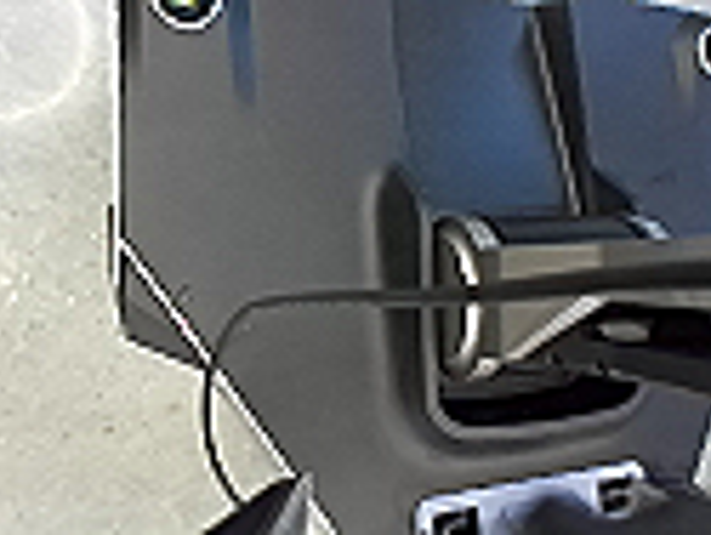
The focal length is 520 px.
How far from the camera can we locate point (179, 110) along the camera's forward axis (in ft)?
1.310

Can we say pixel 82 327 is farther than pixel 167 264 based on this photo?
Yes

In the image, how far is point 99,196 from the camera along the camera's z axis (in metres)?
0.668

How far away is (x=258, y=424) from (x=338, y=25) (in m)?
0.329

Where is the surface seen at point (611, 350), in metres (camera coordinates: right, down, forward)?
(0.131, 0.042, 0.257)

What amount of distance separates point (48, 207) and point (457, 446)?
1.893 feet

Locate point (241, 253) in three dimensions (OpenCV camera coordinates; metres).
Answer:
(-0.086, -0.011, 0.397)

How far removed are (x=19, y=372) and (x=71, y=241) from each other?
0.171 meters

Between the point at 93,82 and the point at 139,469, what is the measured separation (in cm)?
50.2

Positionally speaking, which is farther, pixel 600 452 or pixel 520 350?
pixel 600 452

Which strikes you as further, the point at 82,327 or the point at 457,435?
the point at 82,327

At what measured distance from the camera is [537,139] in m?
0.515

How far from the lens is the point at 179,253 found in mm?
387

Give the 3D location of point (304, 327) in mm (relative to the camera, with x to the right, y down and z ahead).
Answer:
(-39, 45, 395)

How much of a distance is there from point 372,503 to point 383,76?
347 millimetres

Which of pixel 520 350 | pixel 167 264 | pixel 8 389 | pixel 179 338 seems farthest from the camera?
pixel 8 389

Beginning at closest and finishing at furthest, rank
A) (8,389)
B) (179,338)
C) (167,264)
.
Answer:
(167,264), (179,338), (8,389)

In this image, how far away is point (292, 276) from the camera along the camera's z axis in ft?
1.317

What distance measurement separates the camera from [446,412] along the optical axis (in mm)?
413

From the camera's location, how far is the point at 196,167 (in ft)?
1.306

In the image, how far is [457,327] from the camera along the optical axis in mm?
362

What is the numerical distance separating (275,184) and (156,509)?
0.505 meters

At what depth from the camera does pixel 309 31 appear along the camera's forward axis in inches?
16.94
